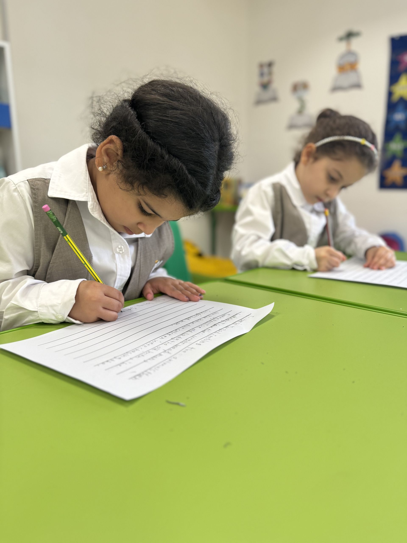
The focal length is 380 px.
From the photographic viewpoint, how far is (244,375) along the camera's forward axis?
41 cm

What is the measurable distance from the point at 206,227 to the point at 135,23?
4.39 ft

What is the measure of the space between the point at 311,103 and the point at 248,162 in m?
0.61

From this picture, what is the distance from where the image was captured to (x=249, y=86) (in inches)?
111

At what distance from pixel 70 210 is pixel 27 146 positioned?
4.24 ft

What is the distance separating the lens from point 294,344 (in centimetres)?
50

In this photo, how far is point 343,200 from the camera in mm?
2473

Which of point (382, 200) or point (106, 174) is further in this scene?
point (382, 200)

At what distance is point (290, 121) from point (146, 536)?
2.75 m

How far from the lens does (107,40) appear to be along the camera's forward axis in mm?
1922

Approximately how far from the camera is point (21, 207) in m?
0.61

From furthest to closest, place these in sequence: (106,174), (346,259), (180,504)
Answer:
1. (346,259)
2. (106,174)
3. (180,504)

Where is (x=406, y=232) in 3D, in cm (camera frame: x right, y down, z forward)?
(123, -24, 228)

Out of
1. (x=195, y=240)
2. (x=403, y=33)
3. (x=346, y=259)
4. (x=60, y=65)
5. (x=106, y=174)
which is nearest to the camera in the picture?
(x=106, y=174)

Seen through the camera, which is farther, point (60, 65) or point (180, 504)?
point (60, 65)

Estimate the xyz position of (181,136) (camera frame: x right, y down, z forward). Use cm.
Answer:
(-3, -19, 52)

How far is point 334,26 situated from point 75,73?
162 cm

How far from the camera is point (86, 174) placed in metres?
0.65

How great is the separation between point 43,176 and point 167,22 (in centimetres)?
205

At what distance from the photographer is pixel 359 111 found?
2.32m

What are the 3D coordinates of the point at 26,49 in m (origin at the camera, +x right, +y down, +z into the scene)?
(-0.76, -0.95, 1.62)

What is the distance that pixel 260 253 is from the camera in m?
1.09
